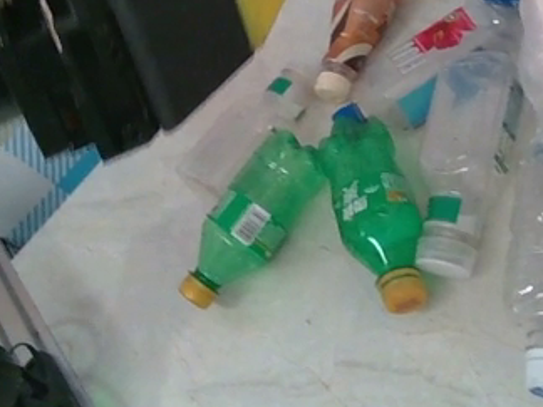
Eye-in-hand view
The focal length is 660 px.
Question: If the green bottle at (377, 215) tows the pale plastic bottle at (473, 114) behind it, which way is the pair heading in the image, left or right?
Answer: left

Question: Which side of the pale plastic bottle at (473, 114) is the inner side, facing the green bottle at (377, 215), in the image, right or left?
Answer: left

